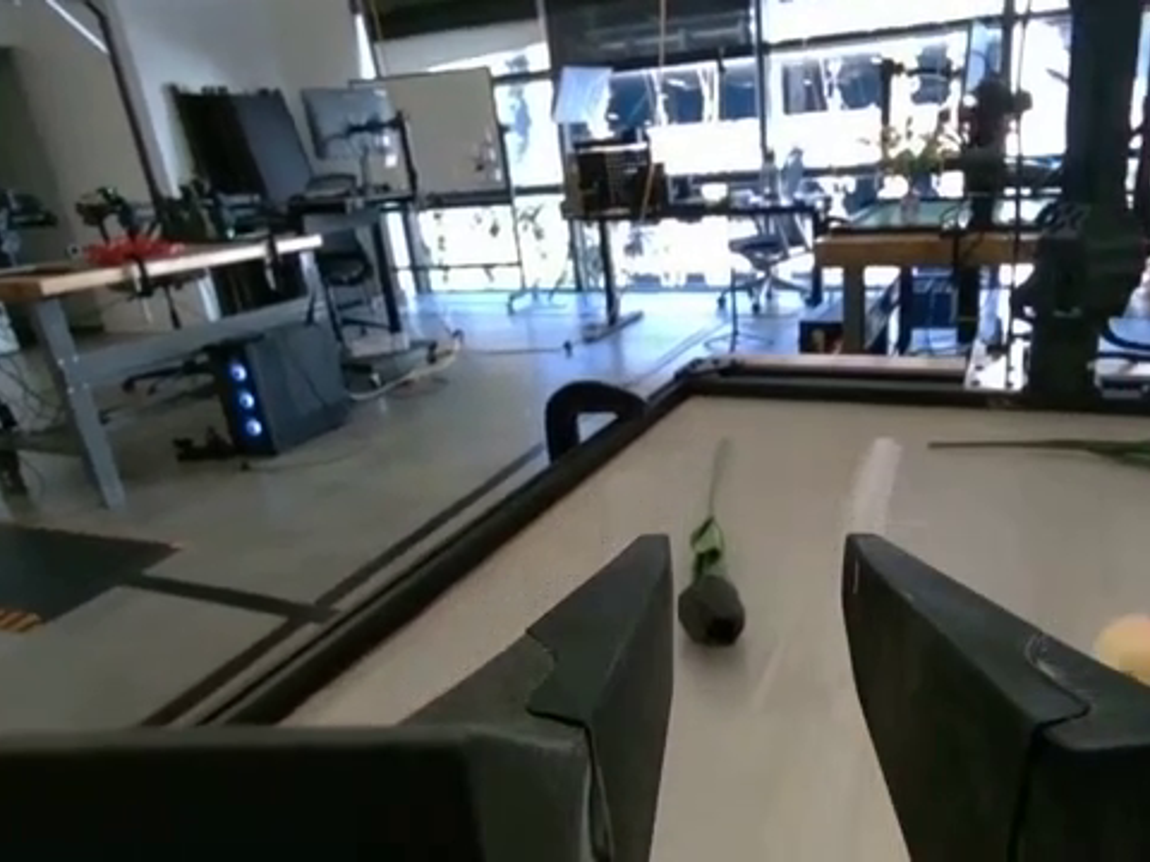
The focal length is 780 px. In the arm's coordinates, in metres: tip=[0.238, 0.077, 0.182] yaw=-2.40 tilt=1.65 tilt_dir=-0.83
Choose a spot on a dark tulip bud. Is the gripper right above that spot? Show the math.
Dark tulip bud: pixel (707, 609)
Where the gripper would land: below the image
Offset right in the image ≈ -0.009 m
Offset up in the image ≈ 0.258 m
Image right, in the arm's axes = (cos(yaw), sin(yaw)) = (cos(-2.40), sin(-2.40)) = (-0.737, -0.675)
Image up, in the arm's axes = (-sin(yaw), cos(yaw)) = (0.675, -0.737)
Move = offset right · image right + offset up · image up = -0.009 · (-0.737, -0.675) + 0.258 · (0.675, -0.737) = (0.181, -0.184) m
Goal = tip + move = (0.238, 0.077) + (0.181, -0.184) = (0.419, -0.107) m
Distance to move = √(0.181² + (-0.184)²) = 0.258 m
Lined up (within 0.02 m)? 0.258 ≥ 0.02, so no
